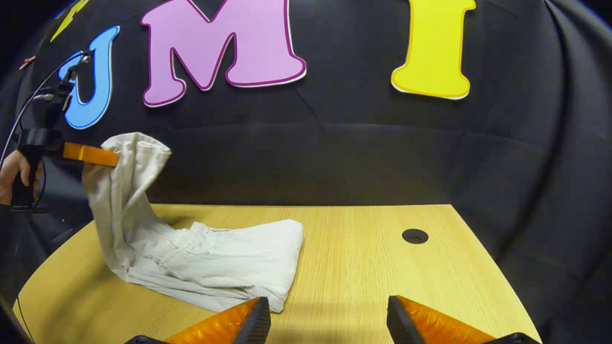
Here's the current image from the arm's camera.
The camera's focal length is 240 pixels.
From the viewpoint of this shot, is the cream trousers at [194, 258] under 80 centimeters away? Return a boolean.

true

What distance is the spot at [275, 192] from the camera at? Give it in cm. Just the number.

56.7

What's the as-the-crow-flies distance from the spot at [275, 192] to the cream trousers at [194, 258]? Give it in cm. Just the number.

26.6

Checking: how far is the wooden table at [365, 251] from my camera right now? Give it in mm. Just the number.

402

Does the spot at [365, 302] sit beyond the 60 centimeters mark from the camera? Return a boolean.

false

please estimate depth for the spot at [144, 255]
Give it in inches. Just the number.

16.2

